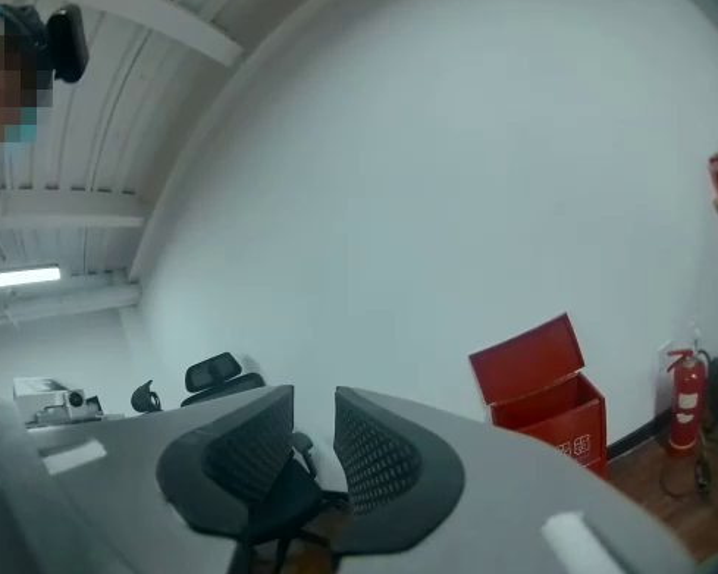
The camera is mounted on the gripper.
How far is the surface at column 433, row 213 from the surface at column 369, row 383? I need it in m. 0.598 m
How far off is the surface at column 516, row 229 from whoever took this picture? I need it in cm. 54.2 cm
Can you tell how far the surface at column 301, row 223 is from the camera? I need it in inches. 31.2 in
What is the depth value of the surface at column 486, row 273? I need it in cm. 58.7 cm
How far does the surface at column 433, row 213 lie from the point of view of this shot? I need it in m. 0.631 m
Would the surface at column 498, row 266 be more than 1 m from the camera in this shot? No
